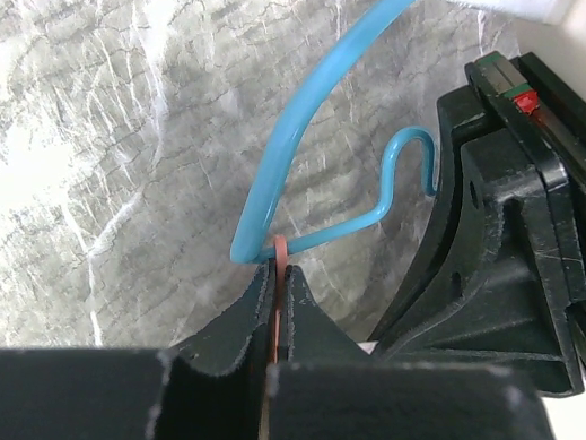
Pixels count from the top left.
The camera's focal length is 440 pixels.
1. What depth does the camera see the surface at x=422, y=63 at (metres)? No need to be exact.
0.20 m.
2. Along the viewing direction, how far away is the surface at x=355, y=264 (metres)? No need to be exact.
0.20 m.
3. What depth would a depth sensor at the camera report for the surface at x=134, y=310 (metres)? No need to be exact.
0.17 m.
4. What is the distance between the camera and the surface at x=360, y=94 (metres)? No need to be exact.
0.19 m.
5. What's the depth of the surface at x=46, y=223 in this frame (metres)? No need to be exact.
0.16 m.
